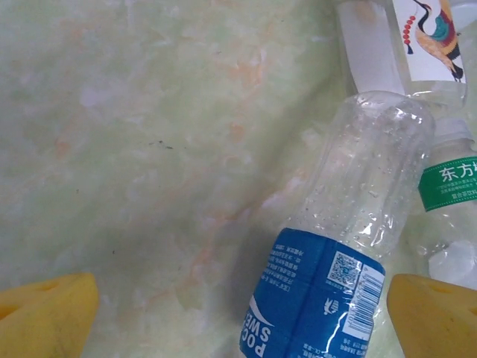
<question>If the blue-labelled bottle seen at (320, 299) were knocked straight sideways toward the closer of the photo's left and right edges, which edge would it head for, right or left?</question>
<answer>right</answer>
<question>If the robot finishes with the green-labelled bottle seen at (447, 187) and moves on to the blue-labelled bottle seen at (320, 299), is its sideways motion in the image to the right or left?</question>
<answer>left</answer>
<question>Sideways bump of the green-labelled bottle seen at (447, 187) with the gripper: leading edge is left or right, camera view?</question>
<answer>right</answer>
